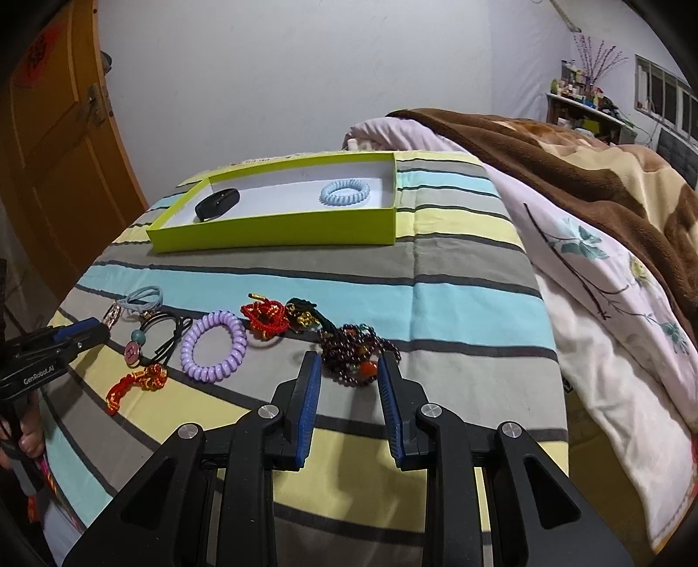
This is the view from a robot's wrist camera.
> What distance separates the point at (x=426, y=310) from the camera?
1. 0.587 m
2. 0.310 m
3. 0.086 m
4. 0.163 m
4. 0.163 m
> Which one is closer up, the point at (x=487, y=412) or the point at (x=382, y=251)?
1. the point at (x=382, y=251)
2. the point at (x=487, y=412)
2. the point at (x=487, y=412)
> is the camera less than 0.2 m away from the point at (x=255, y=305)
1. Yes
2. No
1. Yes
> Can you measure the point at (x=347, y=203) to the point at (x=382, y=251)?
1. 0.048 m
2. 0.087 m
2. 0.087 m
> At what distance from the camera does the point at (x=245, y=237) appear?
1. 0.145 m
2. 0.229 m
3. 0.571 m
4. 0.362 m
2. 0.229 m
> Now find how far the point at (x=487, y=412) is from the point at (x=255, y=305).
1. 0.149 m
2. 0.048 m
3. 0.084 m
4. 0.027 m
1. 0.149 m
> What's the range from the camera to the point at (x=272, y=373)?
1. 0.084 m
2. 0.148 m
2. 0.148 m
